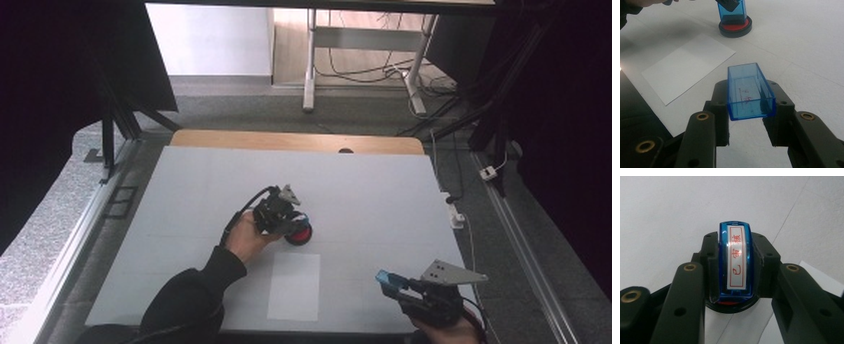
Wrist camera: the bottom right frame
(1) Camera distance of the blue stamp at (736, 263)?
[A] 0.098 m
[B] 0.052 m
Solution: A
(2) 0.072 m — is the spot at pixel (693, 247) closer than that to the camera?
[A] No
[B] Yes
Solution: A
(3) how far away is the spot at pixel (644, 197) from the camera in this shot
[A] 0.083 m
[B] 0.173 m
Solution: B
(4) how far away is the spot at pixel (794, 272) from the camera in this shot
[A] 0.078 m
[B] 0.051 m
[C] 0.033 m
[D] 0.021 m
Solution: A
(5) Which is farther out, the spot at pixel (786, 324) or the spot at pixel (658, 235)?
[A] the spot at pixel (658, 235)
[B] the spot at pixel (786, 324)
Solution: A
